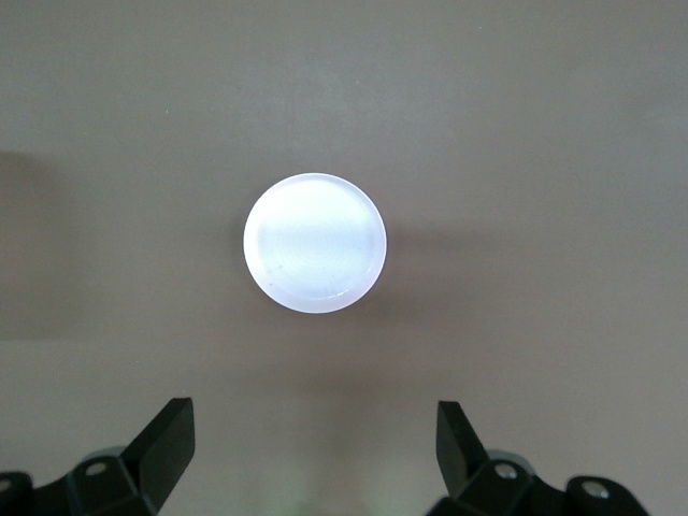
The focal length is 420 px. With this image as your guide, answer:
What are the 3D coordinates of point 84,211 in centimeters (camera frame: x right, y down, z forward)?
(-34.7, -6.4, 54.7)

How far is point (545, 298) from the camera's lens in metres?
0.575

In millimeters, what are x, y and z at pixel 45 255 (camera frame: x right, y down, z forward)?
(-409, -6, 561)

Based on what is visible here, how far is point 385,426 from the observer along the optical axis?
619 millimetres

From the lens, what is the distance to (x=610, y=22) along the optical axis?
49.5 centimetres

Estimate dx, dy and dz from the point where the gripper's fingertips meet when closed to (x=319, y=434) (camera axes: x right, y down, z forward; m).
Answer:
(-0.029, 0.203, 0.459)

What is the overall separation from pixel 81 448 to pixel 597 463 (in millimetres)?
790

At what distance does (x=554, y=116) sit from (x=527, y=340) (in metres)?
0.302

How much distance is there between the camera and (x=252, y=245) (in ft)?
1.799

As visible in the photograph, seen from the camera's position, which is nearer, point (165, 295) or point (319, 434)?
point (165, 295)

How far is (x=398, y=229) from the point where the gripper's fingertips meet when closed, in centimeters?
40.9

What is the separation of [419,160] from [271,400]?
1.308 ft

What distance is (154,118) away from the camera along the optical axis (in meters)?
0.520

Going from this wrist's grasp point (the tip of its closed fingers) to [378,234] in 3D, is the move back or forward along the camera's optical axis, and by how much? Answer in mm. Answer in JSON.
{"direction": "forward", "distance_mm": 377}

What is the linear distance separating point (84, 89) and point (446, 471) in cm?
59.1

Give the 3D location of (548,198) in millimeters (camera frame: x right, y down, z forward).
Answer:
(265, -81, 543)

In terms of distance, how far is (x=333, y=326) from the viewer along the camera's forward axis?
22.99 inches

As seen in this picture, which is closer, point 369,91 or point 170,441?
point 170,441

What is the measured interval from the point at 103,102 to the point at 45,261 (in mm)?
231

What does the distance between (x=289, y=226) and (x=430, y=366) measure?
281 mm

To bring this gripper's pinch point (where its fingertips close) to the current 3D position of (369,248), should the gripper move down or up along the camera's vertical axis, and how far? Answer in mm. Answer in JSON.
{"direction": "up", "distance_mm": 74}

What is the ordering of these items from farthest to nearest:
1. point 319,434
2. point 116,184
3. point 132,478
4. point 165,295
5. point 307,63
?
point 319,434 > point 165,295 > point 116,184 > point 307,63 > point 132,478

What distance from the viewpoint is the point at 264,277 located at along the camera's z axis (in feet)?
1.833

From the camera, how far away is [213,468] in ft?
2.092

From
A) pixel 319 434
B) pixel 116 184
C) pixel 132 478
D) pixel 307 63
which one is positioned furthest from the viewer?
pixel 319 434

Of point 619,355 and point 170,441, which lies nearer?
point 170,441

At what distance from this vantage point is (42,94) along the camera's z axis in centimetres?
51.3
